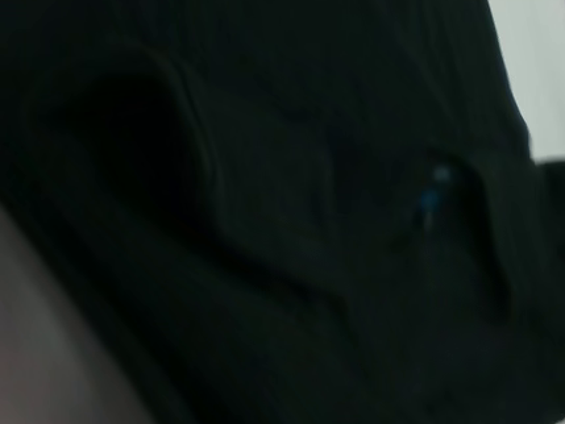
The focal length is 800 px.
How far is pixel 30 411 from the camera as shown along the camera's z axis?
190mm

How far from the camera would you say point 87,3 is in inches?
9.28

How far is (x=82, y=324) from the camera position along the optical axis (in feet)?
0.69

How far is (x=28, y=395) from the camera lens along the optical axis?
0.626ft

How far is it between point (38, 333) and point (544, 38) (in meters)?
0.66

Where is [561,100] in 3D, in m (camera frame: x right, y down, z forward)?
(0.261, -0.104, 0.739)

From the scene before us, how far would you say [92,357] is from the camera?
0.21 meters

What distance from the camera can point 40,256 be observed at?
205 mm

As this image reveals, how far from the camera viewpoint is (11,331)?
19.2 centimetres

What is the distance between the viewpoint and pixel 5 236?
197mm

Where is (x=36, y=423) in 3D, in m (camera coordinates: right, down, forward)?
(-0.056, 0.049, 0.191)

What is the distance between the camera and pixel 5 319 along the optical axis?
191mm

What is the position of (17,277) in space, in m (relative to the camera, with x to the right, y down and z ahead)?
(-0.063, 0.015, 0.197)
